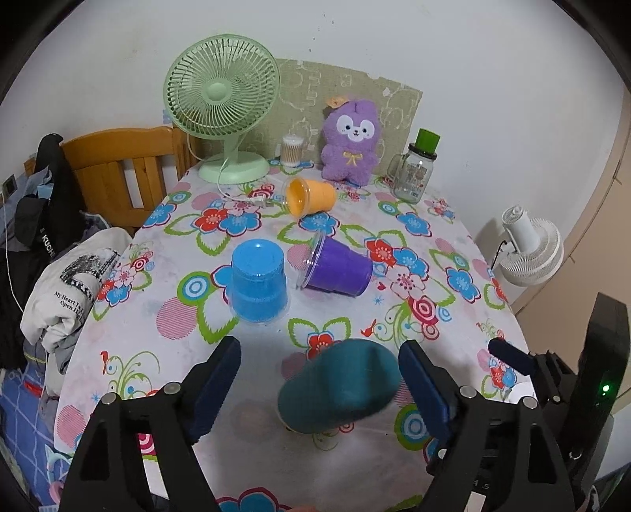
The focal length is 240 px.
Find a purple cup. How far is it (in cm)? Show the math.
Location: (337, 268)
Edges: (310, 259), (371, 277)
Apparent span = √((371 - 310)² + (277 - 259)²) = 64 px
Real span ≈ 7.8 cm
Depth = focal length · real span / apparent span = 240 · 7.8 / 64 = 29.2 cm
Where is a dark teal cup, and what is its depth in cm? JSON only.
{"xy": [339, 384], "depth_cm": 13.1}
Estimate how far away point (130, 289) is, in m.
0.267
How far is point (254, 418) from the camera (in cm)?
20.3
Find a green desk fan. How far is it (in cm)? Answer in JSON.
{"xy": [223, 106], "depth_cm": 32.7}
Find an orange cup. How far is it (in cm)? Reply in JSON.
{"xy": [312, 196], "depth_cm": 38.9}
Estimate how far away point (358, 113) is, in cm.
48.8
